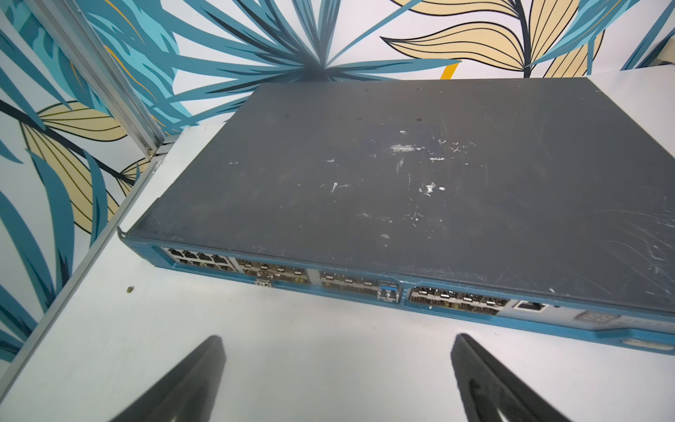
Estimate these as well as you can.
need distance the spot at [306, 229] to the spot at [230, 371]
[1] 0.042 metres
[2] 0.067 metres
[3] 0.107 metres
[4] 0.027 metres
[3]

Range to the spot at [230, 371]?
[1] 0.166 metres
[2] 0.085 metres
[1]

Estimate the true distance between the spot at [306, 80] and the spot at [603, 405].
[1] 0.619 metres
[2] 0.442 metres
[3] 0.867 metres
[2]

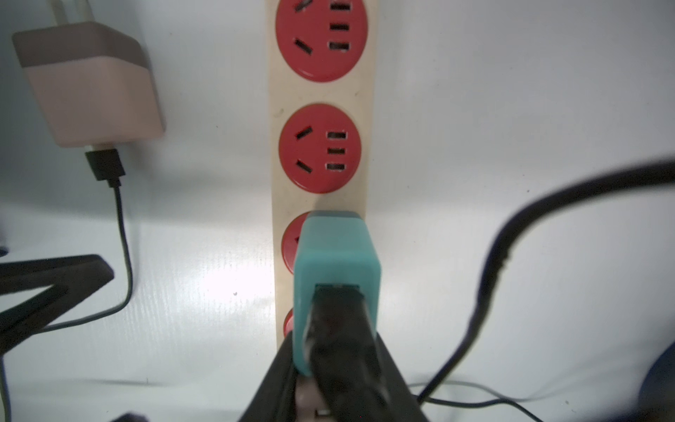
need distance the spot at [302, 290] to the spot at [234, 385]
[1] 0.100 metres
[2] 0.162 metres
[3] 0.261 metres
[2]

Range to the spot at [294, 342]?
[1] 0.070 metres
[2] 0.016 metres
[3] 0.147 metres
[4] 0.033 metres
[1]

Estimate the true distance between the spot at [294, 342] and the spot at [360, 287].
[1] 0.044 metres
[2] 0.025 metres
[2]

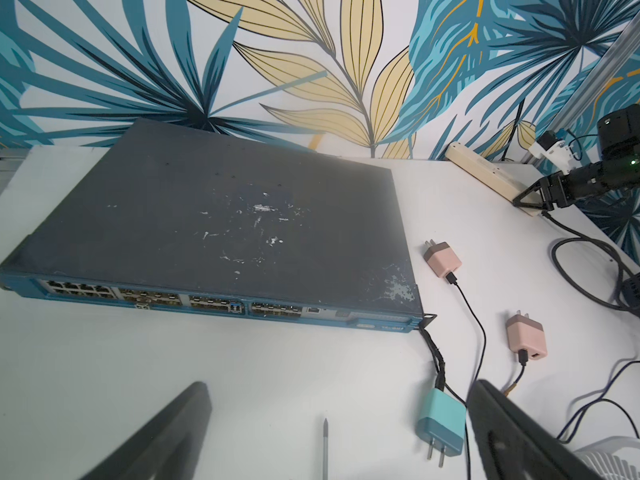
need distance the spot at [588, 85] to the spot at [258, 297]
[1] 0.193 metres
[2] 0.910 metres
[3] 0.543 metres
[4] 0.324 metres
[2]

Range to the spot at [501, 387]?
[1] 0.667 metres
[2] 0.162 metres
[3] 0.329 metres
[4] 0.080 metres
[3]

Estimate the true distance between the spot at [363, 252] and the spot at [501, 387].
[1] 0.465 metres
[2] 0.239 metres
[2]

